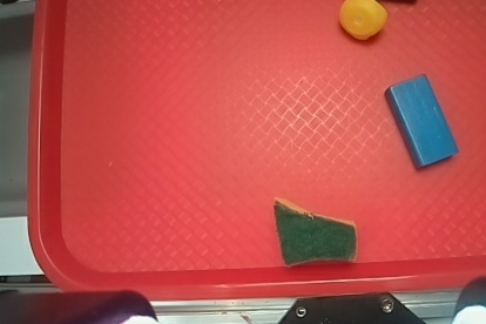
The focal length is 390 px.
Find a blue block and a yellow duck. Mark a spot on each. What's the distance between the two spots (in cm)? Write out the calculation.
Blue block: pixel (419, 121), depth ≈ 27.0 cm
Yellow duck: pixel (362, 15), depth ≈ 27.6 cm
Offset in the image plane ≈ 8.6 cm
Depth offset = 27.6 - 27.0 = 0.6 cm
Distance = √(offset in the image plane² + depth offset²) = √(8.6² + 0.6²) = 8.6 cm
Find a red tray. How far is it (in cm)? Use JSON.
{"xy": [174, 101], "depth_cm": 29.8}
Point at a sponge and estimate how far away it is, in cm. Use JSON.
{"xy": [315, 236], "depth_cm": 26.3}
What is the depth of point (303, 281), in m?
0.271
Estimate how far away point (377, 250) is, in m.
0.279
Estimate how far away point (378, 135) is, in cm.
28.7
